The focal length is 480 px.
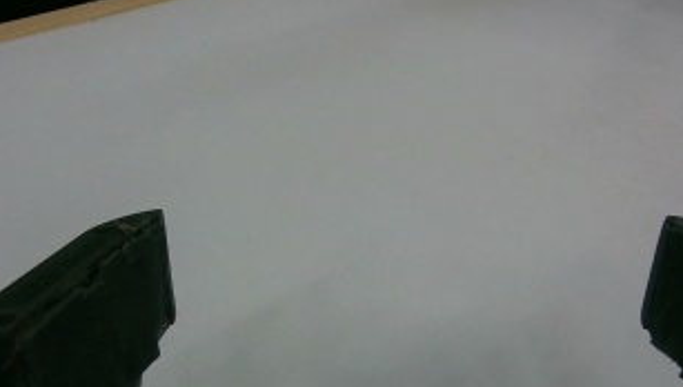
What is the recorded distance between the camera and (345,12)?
356mm

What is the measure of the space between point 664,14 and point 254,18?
28.9cm

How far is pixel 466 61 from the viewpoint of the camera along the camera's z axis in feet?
0.970

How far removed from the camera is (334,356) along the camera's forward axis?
0.512 feet

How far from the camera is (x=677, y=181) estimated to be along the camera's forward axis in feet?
0.685

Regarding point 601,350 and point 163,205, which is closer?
point 601,350

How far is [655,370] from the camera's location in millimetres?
146

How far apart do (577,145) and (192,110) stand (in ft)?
0.658

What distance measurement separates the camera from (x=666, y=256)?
0.258ft

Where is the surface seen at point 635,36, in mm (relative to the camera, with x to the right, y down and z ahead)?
(192, -102, 310)

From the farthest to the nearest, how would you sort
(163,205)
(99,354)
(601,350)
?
(163,205)
(601,350)
(99,354)

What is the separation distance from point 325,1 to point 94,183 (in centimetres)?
22.8

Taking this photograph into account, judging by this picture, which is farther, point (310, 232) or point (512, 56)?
point (512, 56)

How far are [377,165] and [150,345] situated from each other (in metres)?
0.158

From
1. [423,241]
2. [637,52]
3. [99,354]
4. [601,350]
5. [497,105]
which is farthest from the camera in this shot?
[637,52]

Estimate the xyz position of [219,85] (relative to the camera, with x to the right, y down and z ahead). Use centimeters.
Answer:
(-7.1, -6.3, 28.8)

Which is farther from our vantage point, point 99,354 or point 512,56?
point 512,56

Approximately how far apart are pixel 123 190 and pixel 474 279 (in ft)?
0.520

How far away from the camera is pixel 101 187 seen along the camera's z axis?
22.4 cm

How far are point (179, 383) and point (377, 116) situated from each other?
6.33 inches

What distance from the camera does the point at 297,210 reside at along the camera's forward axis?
208 millimetres

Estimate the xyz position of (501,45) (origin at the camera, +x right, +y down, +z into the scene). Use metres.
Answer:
(0.102, -0.094, 0.308)

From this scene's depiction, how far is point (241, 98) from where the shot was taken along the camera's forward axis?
0.906 feet
